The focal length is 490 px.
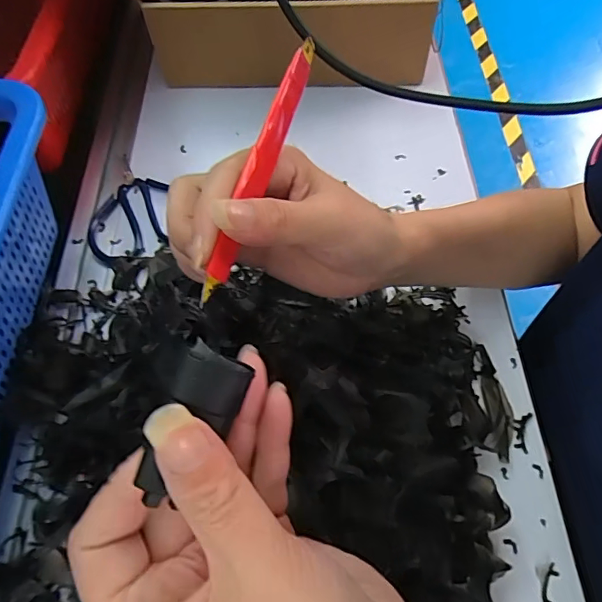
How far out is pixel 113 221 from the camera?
0.41 m

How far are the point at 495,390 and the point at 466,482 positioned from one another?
0.262ft

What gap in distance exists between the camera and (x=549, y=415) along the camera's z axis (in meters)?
0.30

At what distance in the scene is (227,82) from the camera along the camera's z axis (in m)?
0.47

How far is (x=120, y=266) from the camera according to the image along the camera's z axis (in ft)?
1.24

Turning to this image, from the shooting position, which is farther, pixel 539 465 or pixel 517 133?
pixel 517 133

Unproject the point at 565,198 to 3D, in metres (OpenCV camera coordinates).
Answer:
(0.192, -0.075, 0.351)

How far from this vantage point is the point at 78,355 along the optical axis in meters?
0.33

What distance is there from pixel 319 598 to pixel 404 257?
0.16 meters

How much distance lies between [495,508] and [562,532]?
57 millimetres

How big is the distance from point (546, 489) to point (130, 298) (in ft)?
1.00

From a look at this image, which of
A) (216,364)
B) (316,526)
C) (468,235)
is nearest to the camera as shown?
(216,364)

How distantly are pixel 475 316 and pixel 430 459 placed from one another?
134 millimetres

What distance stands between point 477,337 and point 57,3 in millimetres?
657

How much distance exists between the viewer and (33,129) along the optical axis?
0.30 m

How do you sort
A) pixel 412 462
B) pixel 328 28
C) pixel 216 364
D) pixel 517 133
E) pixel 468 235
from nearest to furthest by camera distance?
pixel 216 364 < pixel 412 462 < pixel 468 235 < pixel 328 28 < pixel 517 133

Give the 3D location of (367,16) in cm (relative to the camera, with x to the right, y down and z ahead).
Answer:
(5.8, -24.6, 41.1)

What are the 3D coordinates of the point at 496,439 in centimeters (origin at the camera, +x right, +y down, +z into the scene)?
(11.8, 8.3, 30.1)

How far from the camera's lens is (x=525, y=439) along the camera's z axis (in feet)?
1.03

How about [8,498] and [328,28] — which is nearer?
[8,498]

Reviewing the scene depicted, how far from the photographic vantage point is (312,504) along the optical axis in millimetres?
238

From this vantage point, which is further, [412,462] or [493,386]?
[493,386]

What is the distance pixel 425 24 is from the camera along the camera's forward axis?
42.9cm
